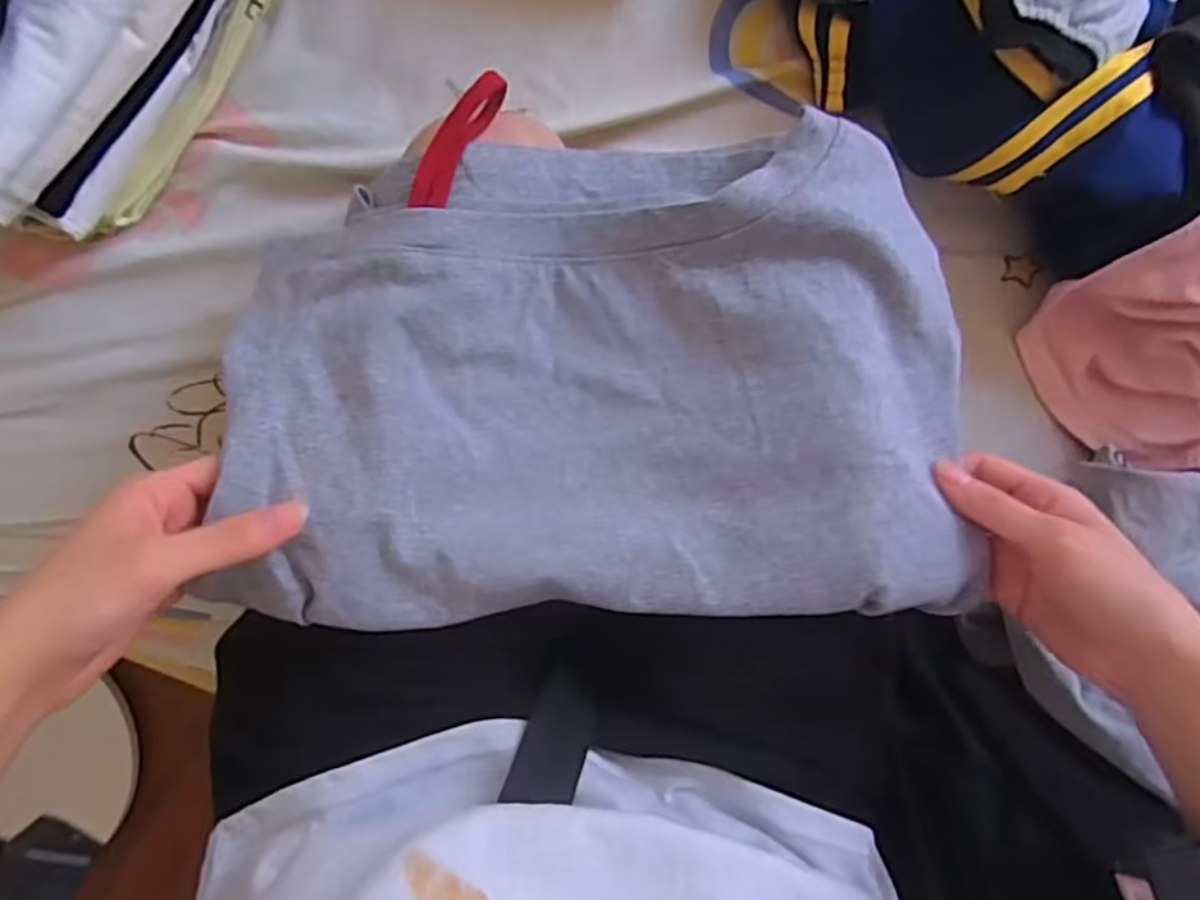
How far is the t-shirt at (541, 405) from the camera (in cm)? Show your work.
Opposite edges: (223, 384), (961, 359)
Real size ~ 34.9 cm
Size in pixels = sqrt((961 - 223)**2 + (384 - 359)**2) = 738 px
Focal length ~ 770 px
Depth = focal length * real size / size in pixels = 770 * 34.9 / 738 = 36.4 cm
